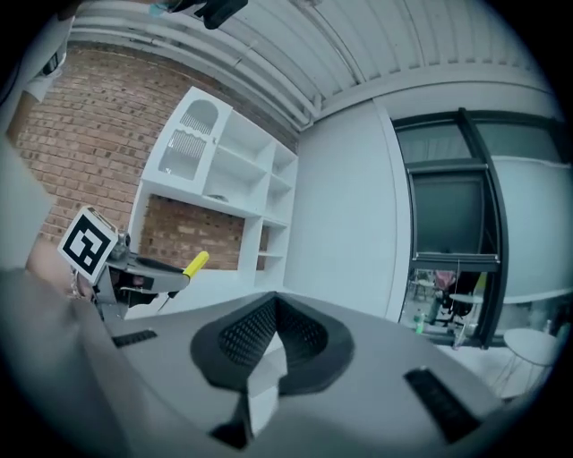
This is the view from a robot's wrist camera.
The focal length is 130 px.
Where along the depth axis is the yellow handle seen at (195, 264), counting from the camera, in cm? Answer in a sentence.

The yellow handle seen at (195, 264) appears at a camera distance of 20.8 centimetres.

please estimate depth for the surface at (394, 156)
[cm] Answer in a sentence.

The surface at (394, 156) has a depth from the camera of 81.9 centimetres.

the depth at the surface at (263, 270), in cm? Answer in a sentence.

The z-distance from the camera to the surface at (263, 270) is 117.1 centimetres.

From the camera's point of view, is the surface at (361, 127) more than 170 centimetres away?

no

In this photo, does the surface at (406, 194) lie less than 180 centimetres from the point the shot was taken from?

yes

